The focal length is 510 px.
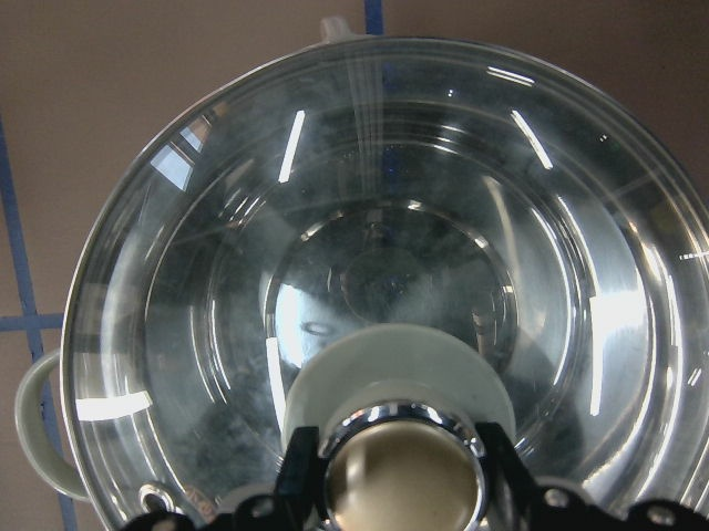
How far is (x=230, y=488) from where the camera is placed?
22.8 centimetres

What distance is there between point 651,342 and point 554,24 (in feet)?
0.604

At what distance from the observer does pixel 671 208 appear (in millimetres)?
183

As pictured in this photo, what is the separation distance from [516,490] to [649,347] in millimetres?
121

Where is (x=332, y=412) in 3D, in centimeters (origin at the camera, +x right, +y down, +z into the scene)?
(-0.8, 4.5, 15.2)

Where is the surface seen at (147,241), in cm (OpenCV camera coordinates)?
(-8.6, -0.8, 20.6)

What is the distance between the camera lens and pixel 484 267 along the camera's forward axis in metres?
0.271

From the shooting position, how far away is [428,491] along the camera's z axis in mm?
129

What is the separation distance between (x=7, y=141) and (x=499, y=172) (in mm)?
299

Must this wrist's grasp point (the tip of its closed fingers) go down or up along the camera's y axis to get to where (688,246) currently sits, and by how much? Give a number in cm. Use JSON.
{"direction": "up", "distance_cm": 6.6}

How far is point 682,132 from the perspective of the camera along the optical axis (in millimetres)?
289

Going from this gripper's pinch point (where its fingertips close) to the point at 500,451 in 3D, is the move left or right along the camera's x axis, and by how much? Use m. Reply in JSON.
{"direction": "right", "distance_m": 0.026}

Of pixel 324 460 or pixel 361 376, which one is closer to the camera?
pixel 324 460

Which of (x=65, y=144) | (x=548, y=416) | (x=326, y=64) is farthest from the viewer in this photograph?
(x=65, y=144)

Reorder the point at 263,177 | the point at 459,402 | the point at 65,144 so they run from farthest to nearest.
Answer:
1. the point at 65,144
2. the point at 263,177
3. the point at 459,402

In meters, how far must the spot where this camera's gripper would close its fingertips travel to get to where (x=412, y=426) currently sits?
0.034

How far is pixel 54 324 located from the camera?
1.102ft

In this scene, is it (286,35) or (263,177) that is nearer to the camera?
(263,177)

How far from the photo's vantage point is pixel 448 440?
131 mm

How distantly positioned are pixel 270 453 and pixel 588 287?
0.567 feet

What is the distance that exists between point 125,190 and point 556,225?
18.7 centimetres

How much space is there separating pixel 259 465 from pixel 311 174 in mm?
141

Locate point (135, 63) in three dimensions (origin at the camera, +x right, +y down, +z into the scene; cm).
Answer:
(-13.5, -11.9, 30.5)

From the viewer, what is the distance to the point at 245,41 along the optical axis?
0.299 meters

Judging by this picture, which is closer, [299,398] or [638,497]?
[299,398]

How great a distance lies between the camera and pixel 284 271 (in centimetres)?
26.7

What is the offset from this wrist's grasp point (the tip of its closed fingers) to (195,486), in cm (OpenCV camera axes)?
(-8.1, 3.5, 5.7)
